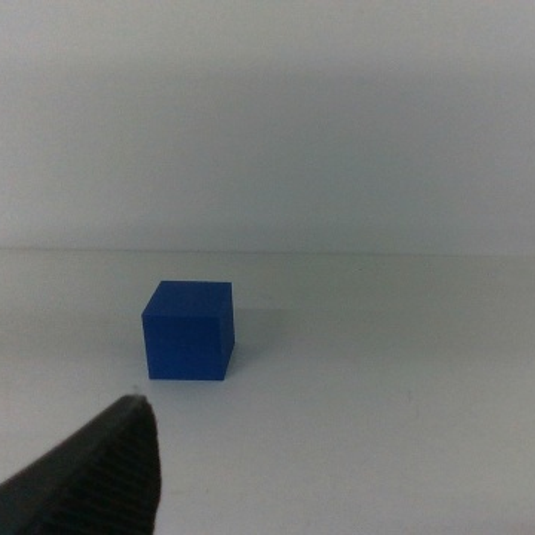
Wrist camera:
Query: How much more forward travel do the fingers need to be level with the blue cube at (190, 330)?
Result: about 0.295 m
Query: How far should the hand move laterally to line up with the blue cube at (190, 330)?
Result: left: 0.096 m
